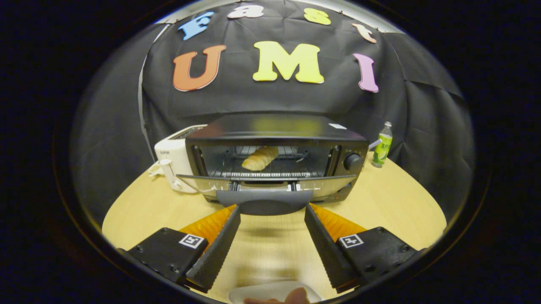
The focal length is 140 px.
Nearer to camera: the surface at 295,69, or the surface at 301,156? the surface at 301,156
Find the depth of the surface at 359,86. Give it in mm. 541 mm
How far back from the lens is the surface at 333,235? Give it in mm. 80 mm
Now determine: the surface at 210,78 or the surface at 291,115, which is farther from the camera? the surface at 210,78
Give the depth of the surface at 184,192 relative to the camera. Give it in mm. 310 mm
